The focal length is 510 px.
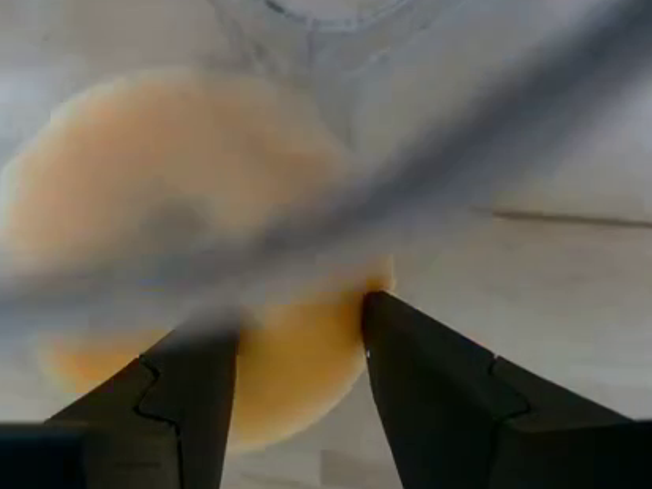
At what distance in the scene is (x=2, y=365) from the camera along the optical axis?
0.507 feet

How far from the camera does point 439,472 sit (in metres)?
0.077

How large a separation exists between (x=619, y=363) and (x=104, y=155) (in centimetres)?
12.5

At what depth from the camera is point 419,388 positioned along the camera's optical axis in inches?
3.21

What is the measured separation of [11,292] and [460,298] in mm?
127

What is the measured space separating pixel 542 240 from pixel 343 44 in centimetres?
6.1

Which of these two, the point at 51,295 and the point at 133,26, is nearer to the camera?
the point at 133,26

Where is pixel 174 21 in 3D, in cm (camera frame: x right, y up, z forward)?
(-3.5, 5.1, 11.4)

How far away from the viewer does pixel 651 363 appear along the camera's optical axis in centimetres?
12.5

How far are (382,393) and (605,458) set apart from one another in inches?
2.06

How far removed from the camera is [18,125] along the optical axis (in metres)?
0.127

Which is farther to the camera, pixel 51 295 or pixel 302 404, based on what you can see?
pixel 51 295

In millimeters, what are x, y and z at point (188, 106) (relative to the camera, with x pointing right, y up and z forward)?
(-29, 29, 104)

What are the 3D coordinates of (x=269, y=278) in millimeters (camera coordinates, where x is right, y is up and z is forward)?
(-14, -8, 125)

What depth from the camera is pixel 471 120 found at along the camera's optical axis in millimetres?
113

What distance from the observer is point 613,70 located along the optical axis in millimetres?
106

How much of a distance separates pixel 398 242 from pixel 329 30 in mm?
50

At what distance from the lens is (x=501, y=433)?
62 millimetres

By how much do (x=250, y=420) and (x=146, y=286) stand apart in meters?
0.045

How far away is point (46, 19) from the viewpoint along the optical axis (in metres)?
0.117
